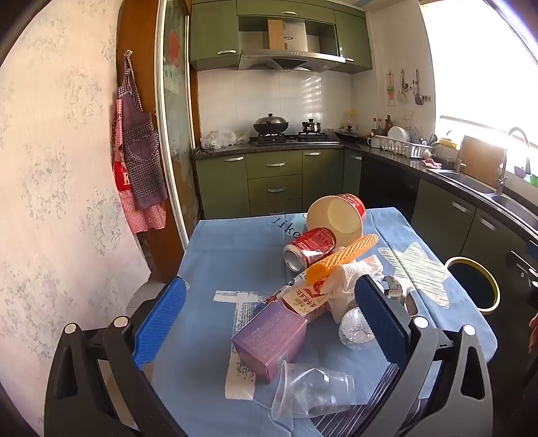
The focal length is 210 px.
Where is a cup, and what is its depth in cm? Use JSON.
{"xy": [309, 390], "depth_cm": 17.5}
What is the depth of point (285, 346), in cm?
20.1
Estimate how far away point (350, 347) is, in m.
0.252
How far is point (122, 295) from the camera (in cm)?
82.3
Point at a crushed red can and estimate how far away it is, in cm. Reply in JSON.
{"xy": [316, 243], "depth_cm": 41.7}
